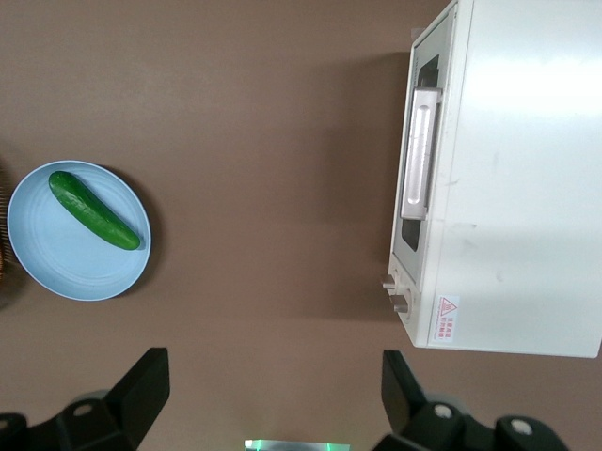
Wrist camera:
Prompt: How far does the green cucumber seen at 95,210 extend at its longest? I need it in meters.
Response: Approx. 0.161 meters

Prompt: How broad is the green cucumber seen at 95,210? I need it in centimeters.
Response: Approx. 4.4 centimeters

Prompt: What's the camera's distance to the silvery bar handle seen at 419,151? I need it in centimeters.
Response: Approx. 36.9 centimeters

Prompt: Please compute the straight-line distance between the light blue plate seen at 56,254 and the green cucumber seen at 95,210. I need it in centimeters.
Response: Approx. 12.2 centimeters

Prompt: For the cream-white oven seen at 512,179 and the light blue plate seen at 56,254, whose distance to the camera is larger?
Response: The light blue plate

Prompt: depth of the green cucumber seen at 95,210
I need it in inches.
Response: Approx. 21.4 inches

